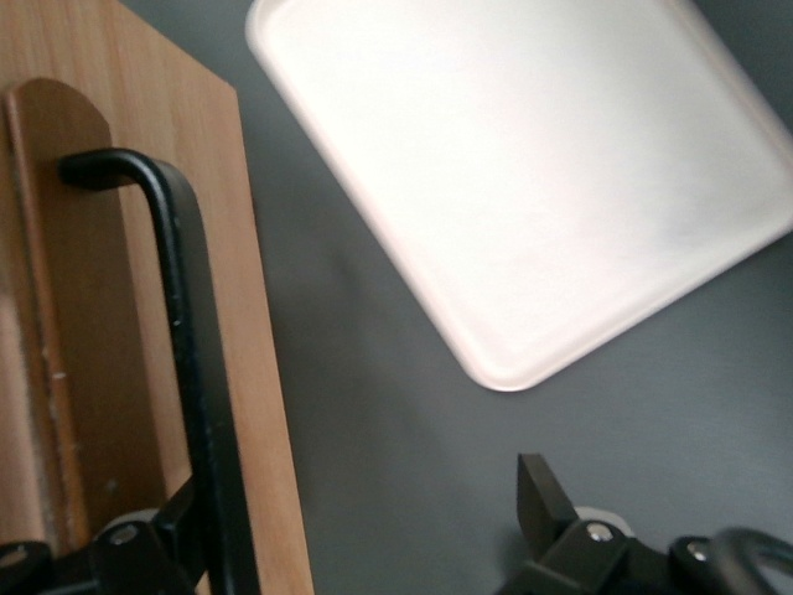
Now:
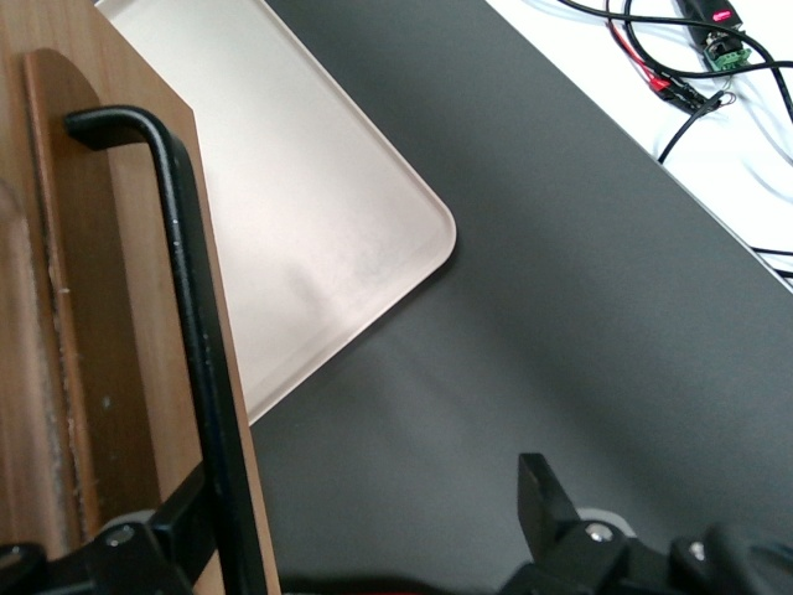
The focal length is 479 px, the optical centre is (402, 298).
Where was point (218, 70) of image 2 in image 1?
out of view
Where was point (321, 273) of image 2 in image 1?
[623, 227]
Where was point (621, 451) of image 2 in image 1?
out of view
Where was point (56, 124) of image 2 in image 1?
moved
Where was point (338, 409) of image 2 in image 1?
[625, 380]
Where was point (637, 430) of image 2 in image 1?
out of view
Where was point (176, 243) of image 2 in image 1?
moved
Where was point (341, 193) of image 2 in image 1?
[658, 134]
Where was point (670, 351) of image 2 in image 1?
out of view
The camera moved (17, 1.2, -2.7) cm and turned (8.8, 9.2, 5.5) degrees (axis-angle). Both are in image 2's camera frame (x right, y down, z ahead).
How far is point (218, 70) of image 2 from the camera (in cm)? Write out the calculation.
Same point in image 1: out of view, so can't triangulate
Estimated depth ≈ 42.3 cm
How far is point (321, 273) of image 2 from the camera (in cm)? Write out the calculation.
Same point in image 1: (623, 227)
Lens distortion: small
Without the rotation = (623, 227) rotated by (-8.8, -9.2, -5.5) degrees = (529, 287)
Parallax in x = 529 − 321 = 208 px
Pixels from centre = 529 − 402 = 127 px
Depth = (focal length × move right − pixels from centre × move ahead) / parallax = (479 × 17 − 127 × (-2.7)) / 208 = (8143 − (-342.9)) / 208 = 8485.9 / 208 = 40.8 cm
